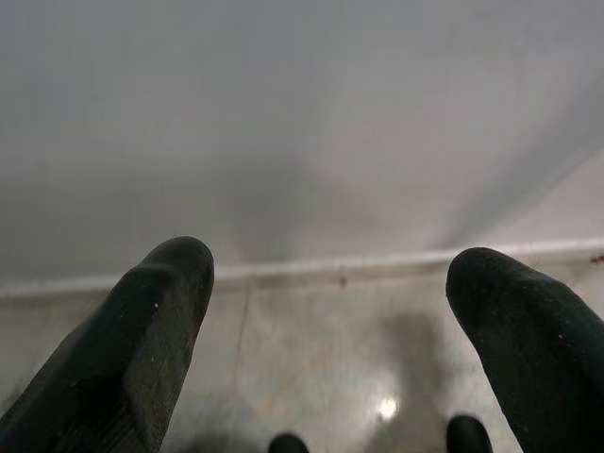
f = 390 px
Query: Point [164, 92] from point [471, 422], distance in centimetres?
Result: 66.9 centimetres
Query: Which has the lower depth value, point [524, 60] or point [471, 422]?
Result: point [524, 60]
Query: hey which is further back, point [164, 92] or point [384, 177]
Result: point [384, 177]
